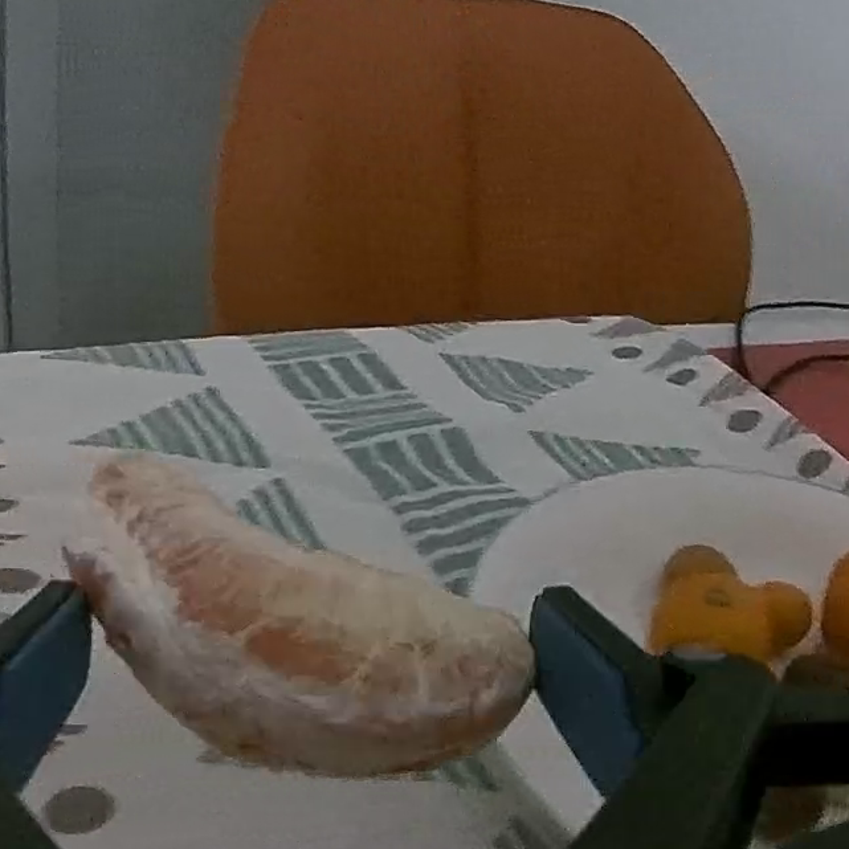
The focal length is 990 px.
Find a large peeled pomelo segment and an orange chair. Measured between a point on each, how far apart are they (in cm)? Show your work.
Large peeled pomelo segment: pixel (299, 639), depth: about 12.9 cm
Orange chair: pixel (472, 162), depth: about 76.9 cm
Gap across the image: about 23.8 cm
Depth gap = 76.9 - 12.9 = 64.0 cm
Straight-line distance = sqrt(gap across the image^2 + depth gap^2) = sqrt(23.8^2 + 64.0^2) = 68.3 cm
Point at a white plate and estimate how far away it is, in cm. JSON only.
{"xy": [591, 533], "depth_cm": 30.7}
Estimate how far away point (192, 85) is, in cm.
157.5
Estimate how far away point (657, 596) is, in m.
0.30
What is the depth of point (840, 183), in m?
0.95
